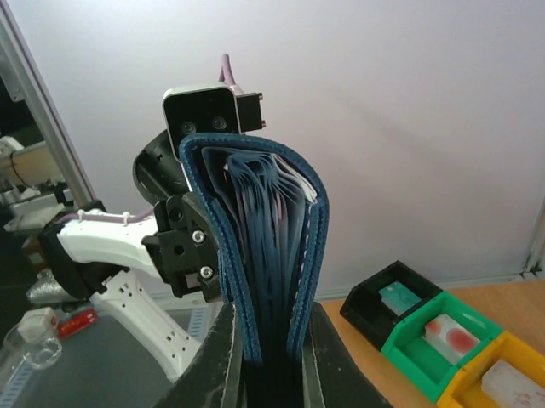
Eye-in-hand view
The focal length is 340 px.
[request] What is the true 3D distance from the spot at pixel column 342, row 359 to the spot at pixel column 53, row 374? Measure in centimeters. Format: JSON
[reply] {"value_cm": 89.4}
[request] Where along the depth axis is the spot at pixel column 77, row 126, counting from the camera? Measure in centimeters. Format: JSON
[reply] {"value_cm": 65.6}
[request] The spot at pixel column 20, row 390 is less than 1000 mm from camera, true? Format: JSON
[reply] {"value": true}
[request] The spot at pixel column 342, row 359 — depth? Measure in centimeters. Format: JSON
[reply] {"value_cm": 6.2}
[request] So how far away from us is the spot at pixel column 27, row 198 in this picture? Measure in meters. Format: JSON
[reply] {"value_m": 0.811}
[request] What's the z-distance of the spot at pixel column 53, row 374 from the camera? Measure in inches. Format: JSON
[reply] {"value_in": 28.5}
